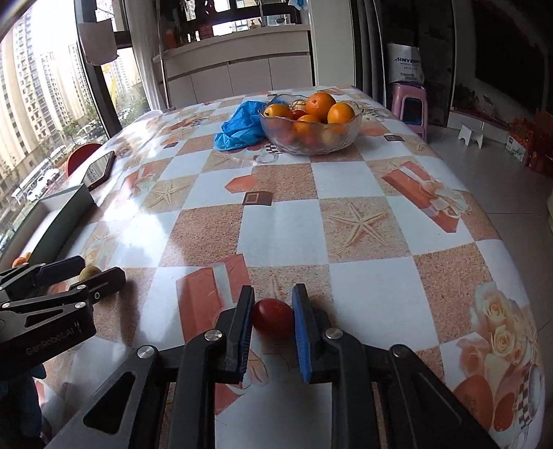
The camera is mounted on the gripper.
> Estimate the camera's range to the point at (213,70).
126.7 cm or so.
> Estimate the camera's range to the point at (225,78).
131.6 cm or so.
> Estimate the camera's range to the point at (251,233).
16.8 cm or so.
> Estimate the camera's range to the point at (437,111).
151.2 cm or so.
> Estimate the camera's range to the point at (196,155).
28.7 cm or so.
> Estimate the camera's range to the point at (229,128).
28.4 cm or so.
